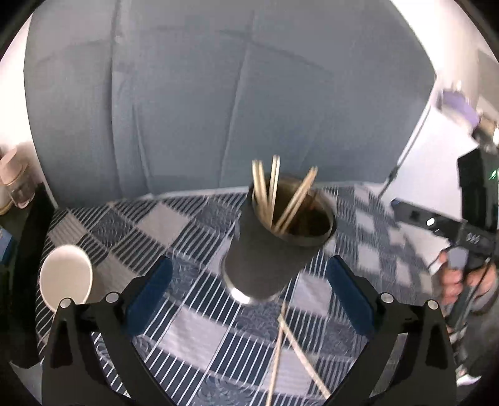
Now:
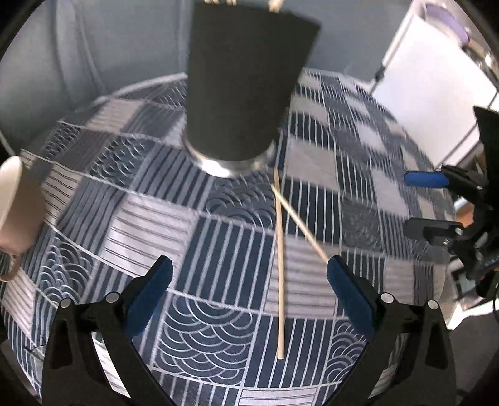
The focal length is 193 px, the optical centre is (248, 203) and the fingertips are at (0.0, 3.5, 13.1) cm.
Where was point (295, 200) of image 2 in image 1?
[293, 324]
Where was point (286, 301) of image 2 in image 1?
[275, 383]
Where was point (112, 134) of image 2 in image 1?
[162, 244]
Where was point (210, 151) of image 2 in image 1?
[241, 282]
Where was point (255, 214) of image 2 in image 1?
[266, 331]
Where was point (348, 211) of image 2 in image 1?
[330, 331]
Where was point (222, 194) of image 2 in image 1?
[246, 316]
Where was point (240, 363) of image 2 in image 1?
out of view
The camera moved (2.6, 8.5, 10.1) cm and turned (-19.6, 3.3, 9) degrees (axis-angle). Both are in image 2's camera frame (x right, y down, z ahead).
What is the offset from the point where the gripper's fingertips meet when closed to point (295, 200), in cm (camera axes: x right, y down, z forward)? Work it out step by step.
Same point in image 1: (293, 324)
Lens distortion: too large to triangulate
Estimated depth: about 20.3 cm
Right of the camera = (x - centre x) * depth / focal length = (295 - 248) * 20.3 / 193 = 4.9 cm
Down from the camera = (y - centre y) * depth / focal length = (200 - 203) * 20.3 / 193 = -0.3 cm
From the fingertips = (right, down, depth) - fingertips = (4.9, -0.3, 20.3) - (0.0, 3.5, 13.1) = (4.9, -3.8, 7.2) cm
Would the fingertips close on that exact spot? no
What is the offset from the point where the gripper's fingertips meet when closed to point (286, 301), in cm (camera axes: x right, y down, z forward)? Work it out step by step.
Same point in image 1: (275, 383)
Lens distortion: too large to triangulate
Estimated depth: about 15.0 cm
Right of the camera: about 3.3 cm
Down from the camera: about 8.5 cm
From the fingertips = (right, down, depth) - fingertips = (3.3, 8.5, 15.0) - (0.0, 3.5, 13.1) = (3.3, 5.0, 1.9) cm
Would the fingertips close on that exact spot? no
